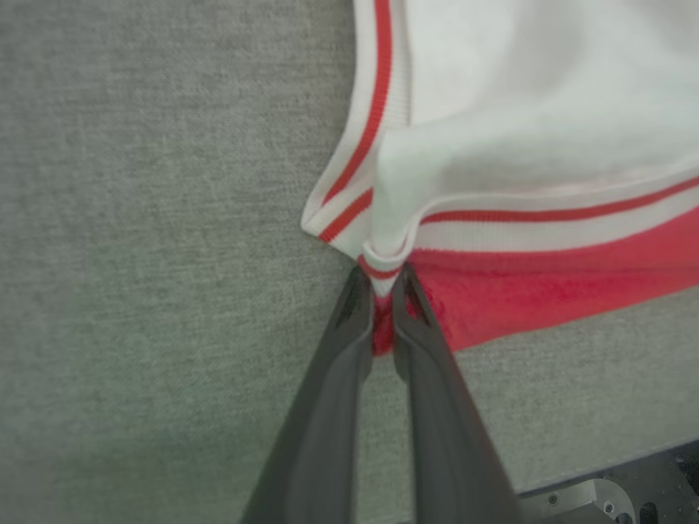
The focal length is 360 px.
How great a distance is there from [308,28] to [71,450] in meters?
0.124

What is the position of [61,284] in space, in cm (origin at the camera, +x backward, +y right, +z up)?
(-8.7, -6.9, -0.5)

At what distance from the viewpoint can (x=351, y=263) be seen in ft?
0.305

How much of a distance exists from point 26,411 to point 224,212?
0.073m

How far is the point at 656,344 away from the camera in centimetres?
10.5

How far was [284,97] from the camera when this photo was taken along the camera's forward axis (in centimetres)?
8.6

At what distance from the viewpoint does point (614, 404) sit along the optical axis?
108 millimetres

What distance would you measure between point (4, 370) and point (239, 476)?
65 millimetres

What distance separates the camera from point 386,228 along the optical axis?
8.1 centimetres

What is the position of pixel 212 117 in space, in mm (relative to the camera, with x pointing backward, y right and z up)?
(-85, -32, 34)

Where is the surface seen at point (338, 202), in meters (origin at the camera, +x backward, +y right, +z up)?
(-0.088, -0.003, 0.015)

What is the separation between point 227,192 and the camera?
87 millimetres

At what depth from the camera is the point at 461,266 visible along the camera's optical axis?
9.4 centimetres

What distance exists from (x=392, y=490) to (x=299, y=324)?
0.202 ft

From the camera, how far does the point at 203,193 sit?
0.285 ft

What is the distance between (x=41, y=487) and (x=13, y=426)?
0.76 inches

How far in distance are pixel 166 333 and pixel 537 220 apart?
0.098 m

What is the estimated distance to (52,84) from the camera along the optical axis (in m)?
0.081
